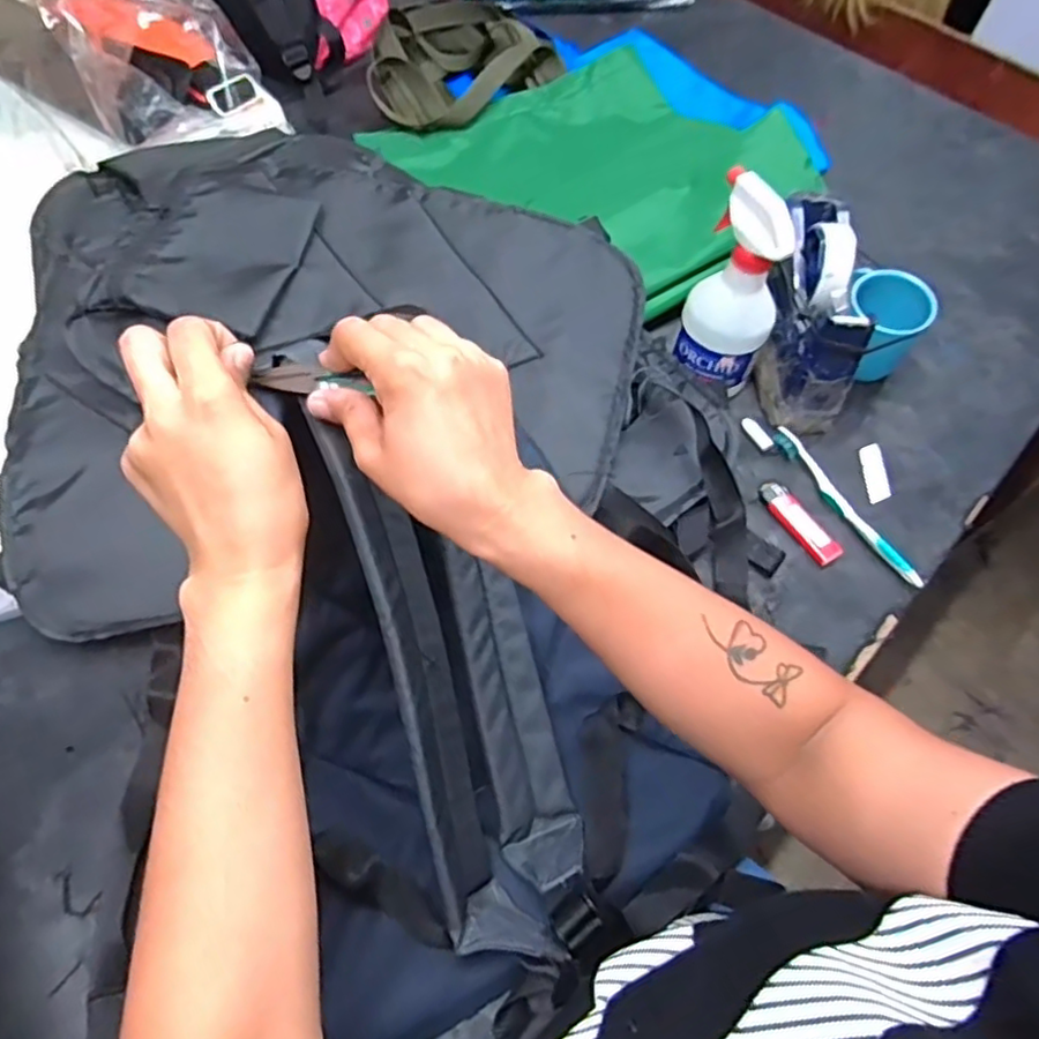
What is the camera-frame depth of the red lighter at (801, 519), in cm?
61.1
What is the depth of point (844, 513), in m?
0.614
